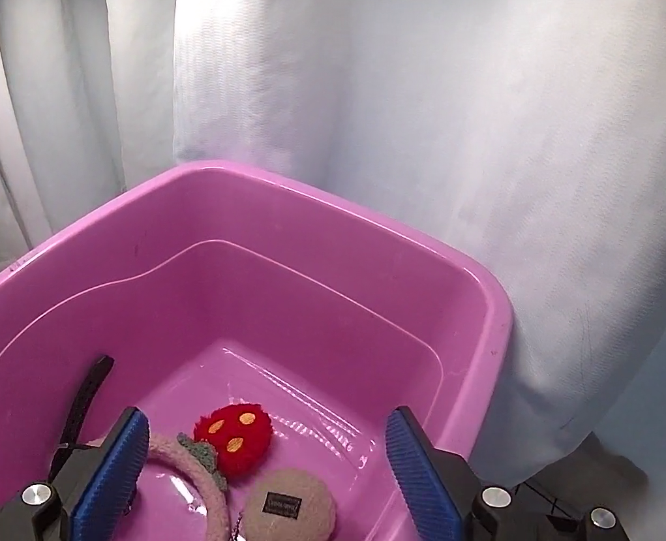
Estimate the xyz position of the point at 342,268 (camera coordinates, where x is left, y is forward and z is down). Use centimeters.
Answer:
(-0.6, 27.6, -0.1)

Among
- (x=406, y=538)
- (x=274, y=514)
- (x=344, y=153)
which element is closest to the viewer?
(x=406, y=538)

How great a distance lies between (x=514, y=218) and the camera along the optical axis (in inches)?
7.77

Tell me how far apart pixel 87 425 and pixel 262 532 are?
0.171 m

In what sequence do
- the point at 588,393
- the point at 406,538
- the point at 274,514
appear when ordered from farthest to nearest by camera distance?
the point at 274,514 → the point at 588,393 → the point at 406,538

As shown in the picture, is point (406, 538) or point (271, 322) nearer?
point (406, 538)

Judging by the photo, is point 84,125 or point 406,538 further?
point 84,125

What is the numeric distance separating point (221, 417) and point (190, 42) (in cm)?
28.4

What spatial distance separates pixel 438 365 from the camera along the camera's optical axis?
0.254m

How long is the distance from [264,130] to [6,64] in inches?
10.77

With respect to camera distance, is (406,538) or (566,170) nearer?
(406,538)

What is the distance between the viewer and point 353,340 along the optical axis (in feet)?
0.982

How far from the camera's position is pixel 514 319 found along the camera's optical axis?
209 millimetres

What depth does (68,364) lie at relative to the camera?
0.779 feet

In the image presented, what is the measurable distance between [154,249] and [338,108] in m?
0.174

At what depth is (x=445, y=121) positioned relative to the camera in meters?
0.250

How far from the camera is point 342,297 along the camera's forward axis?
0.288 meters

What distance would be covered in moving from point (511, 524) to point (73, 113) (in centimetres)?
47.8

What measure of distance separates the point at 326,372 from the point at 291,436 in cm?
6.3

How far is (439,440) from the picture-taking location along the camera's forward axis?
5.67 inches

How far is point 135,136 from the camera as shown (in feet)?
1.215

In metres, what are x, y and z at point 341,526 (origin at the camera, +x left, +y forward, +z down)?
(-0.013, 0.264, 0.194)

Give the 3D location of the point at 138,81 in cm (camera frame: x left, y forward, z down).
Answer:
(18.0, 33.0, -19.2)
